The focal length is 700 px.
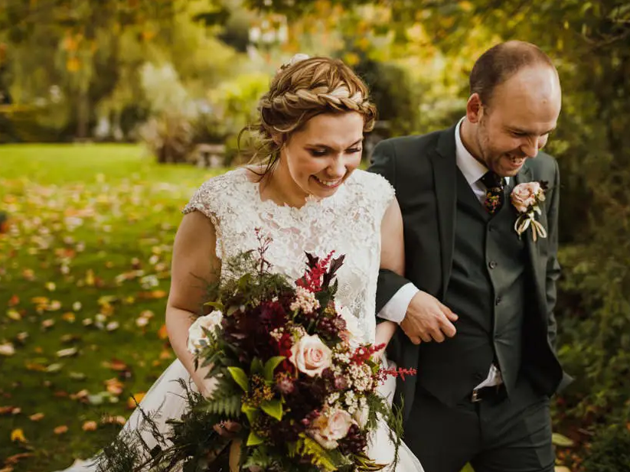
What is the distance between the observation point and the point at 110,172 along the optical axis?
15184mm

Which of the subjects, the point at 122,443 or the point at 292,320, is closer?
the point at 292,320

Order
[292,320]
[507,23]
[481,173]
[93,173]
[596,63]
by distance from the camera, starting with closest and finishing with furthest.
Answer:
[292,320]
[481,173]
[596,63]
[507,23]
[93,173]

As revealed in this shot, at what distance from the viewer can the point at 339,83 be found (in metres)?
2.29

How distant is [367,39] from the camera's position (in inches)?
297

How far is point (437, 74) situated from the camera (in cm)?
1156

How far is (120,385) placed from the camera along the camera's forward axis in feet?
17.8

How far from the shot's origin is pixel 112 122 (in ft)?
80.6

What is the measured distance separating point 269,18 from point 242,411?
5963mm

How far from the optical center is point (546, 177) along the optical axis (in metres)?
2.85

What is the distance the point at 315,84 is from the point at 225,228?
609mm

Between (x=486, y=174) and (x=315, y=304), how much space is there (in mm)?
1113

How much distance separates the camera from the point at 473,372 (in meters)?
2.66

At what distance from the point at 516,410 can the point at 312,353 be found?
1313 mm

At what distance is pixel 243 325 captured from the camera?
183cm

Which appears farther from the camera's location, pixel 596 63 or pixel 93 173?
pixel 93 173

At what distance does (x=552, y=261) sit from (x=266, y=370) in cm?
162

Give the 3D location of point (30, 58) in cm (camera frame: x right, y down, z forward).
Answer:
(-756, -471, 1861)

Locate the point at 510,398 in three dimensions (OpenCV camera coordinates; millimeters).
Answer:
(761, 632, 2728)

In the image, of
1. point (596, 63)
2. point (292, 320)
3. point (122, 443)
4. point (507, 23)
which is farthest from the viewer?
point (507, 23)

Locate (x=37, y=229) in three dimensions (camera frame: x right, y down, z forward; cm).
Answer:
(-398, -10, 1007)

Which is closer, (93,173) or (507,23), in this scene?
(507,23)

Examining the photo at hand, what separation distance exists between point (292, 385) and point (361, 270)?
820mm
